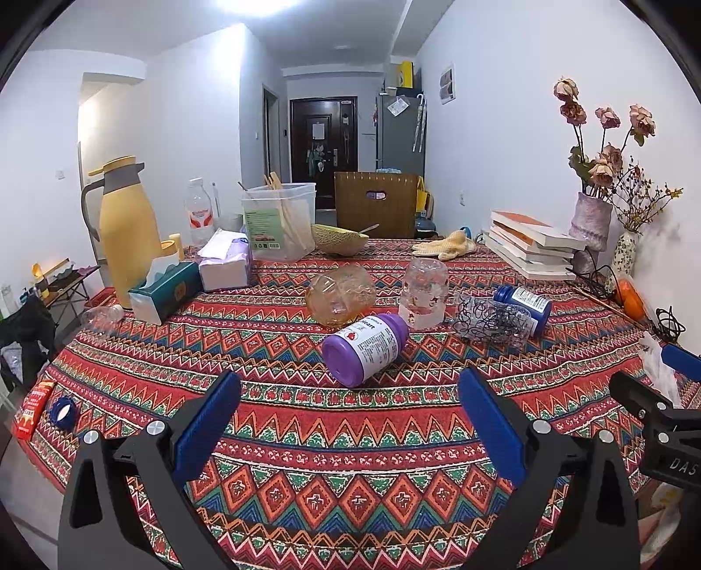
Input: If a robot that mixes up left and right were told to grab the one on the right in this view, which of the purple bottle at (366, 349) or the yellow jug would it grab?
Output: the yellow jug
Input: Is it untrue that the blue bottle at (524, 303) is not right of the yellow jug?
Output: yes
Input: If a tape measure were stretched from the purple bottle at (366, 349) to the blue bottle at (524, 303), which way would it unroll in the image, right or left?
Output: right
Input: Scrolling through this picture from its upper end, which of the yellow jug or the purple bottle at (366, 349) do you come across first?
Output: the yellow jug
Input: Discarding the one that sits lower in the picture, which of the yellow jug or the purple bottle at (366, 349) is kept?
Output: the yellow jug
